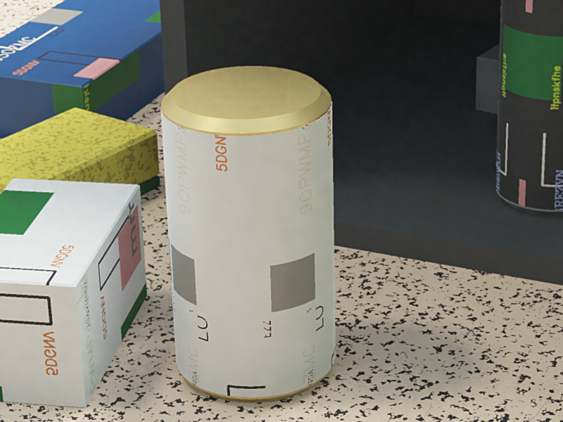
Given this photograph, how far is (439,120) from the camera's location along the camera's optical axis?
90.8 cm

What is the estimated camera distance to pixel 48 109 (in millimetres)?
914

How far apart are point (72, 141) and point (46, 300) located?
0.204 m

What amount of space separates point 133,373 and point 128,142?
7.04 inches

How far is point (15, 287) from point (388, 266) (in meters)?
0.198

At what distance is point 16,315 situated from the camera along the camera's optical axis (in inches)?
25.88

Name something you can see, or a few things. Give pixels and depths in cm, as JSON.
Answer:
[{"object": "can", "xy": [250, 231], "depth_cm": 63.5}]

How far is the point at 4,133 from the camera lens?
0.932 metres

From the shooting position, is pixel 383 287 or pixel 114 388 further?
pixel 383 287

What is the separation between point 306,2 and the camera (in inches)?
35.93

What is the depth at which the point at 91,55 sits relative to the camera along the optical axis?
0.943m

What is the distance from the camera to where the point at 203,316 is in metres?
0.657

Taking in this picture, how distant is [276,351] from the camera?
0.658 meters

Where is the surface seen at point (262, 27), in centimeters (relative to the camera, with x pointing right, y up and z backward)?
(-1.0, 9.5, -86.6)

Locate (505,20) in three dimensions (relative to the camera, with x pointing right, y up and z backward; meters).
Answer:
(0.103, 0.087, -0.768)

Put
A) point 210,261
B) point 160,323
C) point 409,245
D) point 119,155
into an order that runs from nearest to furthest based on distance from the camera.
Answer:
point 210,261 → point 160,323 → point 409,245 → point 119,155

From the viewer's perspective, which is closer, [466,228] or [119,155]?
[466,228]

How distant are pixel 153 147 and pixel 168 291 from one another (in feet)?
0.386
